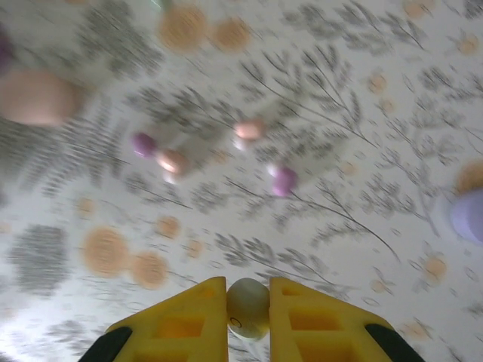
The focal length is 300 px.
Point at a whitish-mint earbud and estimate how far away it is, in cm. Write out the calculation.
Position in the image: (248, 308)
Opposite edges: (247, 277), (247, 340)
Span in pixels = 340 - 277 = 63 px
Physical span ≈ 1.9 cm
Depth = focal length * physical span / span in pixels = 300 * 1.9 / 63 = 9.0 cm
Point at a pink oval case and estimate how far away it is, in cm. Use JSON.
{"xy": [38, 97], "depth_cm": 23.4}
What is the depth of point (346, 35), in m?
0.225
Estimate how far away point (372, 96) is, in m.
0.220
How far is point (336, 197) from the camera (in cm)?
22.0
